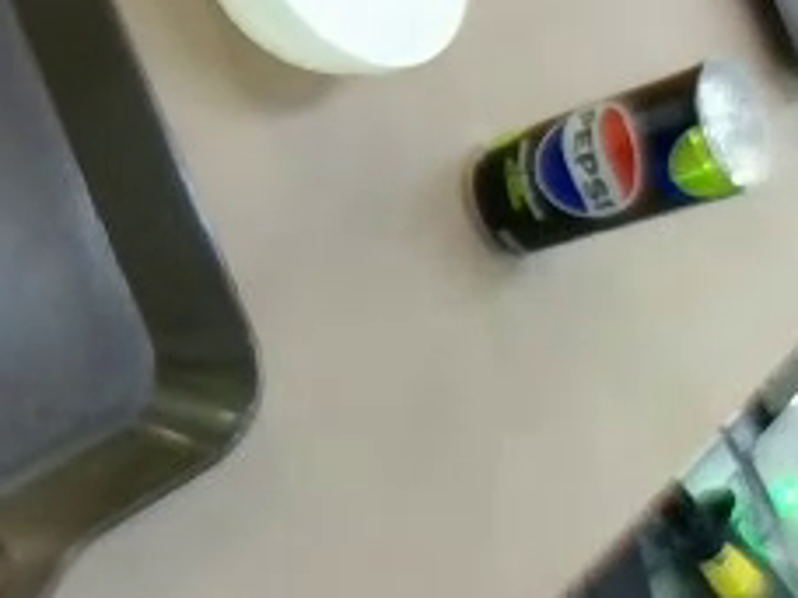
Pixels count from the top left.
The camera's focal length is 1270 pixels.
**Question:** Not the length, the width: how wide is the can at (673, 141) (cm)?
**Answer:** Somewhere near 4.5 centimeters.

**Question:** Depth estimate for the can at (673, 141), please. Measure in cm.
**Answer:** 43.3 centimeters or so.

